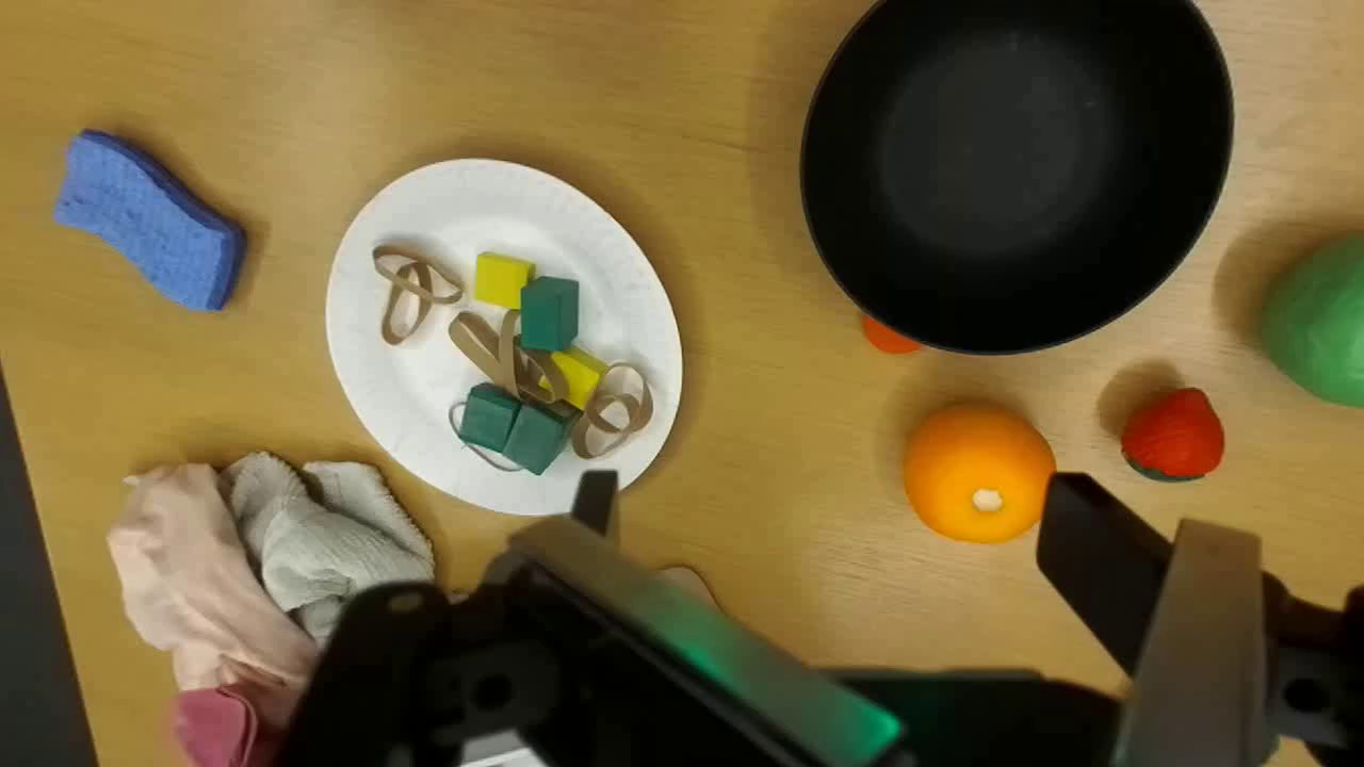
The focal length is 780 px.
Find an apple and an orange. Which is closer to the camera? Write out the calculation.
Apple: at (1321, 320), depth ≈ 34.4 cm
Orange: at (975, 475), depth ≈ 39.7 cm
Comparison: 34.4 < 39.7
Answer: apple
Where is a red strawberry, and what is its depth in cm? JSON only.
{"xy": [1172, 433], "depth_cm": 39.4}
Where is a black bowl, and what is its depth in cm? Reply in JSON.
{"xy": [1013, 170], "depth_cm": 39.3}
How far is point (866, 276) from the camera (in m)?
0.39
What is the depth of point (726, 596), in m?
0.54
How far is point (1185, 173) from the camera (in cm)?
34.4
